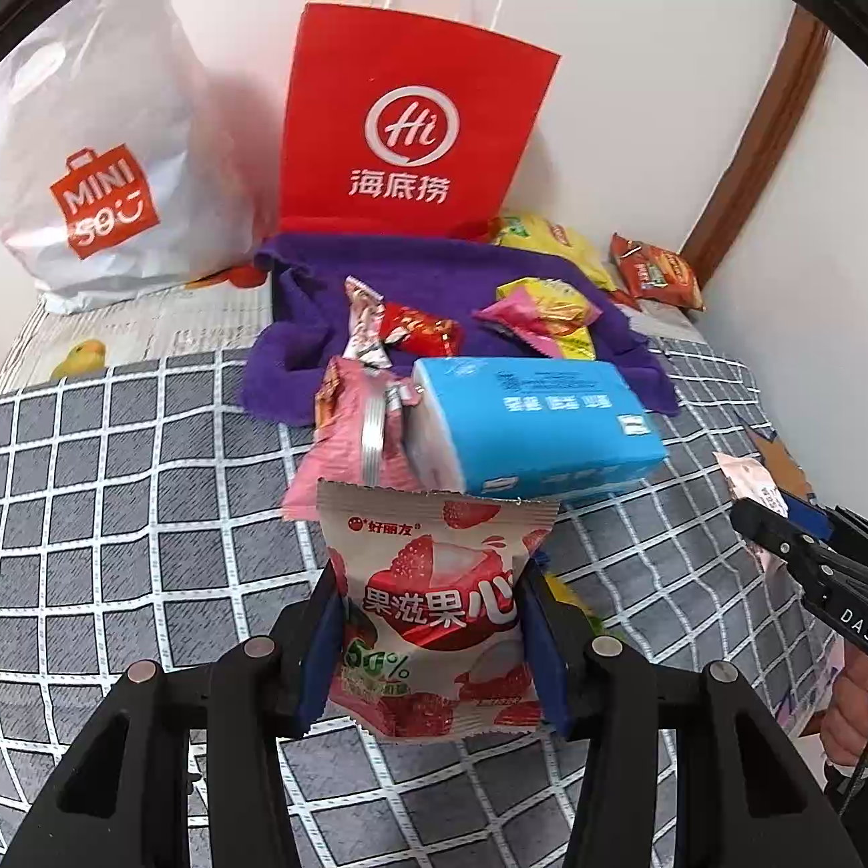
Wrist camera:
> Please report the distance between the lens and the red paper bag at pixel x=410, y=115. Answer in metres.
0.265 metres.
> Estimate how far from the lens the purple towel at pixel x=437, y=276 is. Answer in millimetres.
391 millimetres.
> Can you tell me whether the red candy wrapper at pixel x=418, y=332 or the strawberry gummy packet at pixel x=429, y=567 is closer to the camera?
The strawberry gummy packet.
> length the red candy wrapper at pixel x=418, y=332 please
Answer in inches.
2.5 inches.
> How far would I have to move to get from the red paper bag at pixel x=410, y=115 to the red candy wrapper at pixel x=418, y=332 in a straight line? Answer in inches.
8.3 inches.
